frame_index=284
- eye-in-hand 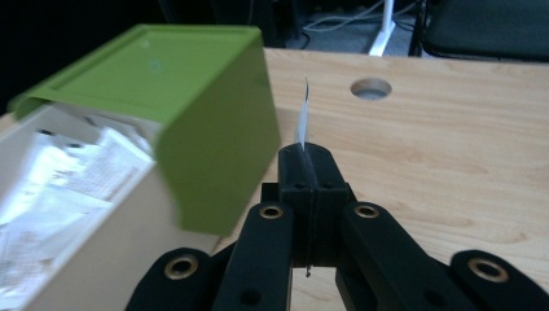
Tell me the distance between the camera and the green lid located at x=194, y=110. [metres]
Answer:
0.170
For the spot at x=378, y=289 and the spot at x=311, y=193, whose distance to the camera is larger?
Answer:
spot at x=311, y=193
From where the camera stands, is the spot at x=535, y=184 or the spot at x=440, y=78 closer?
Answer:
spot at x=535, y=184
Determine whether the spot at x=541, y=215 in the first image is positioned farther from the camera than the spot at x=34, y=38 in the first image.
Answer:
No
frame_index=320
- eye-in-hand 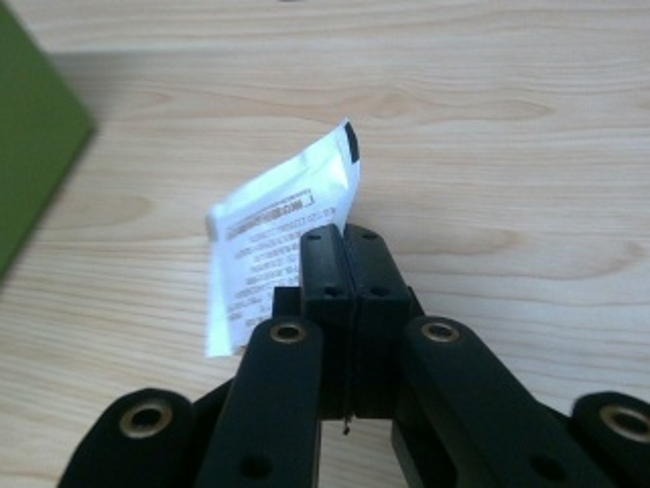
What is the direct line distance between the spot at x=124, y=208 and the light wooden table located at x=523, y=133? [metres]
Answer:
0.154
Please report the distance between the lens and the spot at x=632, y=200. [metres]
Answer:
0.142
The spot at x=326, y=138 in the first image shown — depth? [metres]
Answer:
0.308
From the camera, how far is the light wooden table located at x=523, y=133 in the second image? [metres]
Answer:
0.163
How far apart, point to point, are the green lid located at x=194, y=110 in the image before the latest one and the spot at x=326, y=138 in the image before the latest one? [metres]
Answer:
0.175
